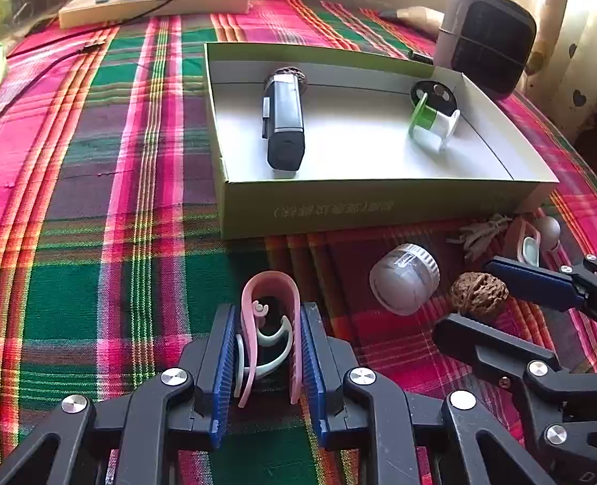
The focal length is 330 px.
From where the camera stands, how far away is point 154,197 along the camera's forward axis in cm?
15.3

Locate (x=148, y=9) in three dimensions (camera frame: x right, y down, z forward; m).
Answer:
(-0.177, -0.287, 0.302)

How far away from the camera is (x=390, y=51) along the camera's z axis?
0.353m

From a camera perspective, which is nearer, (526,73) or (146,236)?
(146,236)

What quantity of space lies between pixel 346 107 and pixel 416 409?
214 millimetres

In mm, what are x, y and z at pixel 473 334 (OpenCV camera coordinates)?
(67, 35, 110)

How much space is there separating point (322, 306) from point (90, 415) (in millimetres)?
100

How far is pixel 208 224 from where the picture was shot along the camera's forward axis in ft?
0.493

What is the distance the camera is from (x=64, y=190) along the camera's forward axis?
0.471ft

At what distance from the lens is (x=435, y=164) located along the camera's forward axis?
215 mm

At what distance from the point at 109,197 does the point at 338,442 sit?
5.89 inches

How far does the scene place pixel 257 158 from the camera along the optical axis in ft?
0.592

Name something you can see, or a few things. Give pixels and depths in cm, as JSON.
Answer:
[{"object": "pink U-shaped clip", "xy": [274, 289], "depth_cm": 12.3}]

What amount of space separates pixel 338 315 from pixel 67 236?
13.1 cm

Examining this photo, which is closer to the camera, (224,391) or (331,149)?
(224,391)

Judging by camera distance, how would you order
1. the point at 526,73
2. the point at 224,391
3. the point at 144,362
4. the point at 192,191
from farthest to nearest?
the point at 526,73 → the point at 192,191 → the point at 144,362 → the point at 224,391

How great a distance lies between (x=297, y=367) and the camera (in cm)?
10.6

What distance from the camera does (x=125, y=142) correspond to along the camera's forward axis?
17.2cm
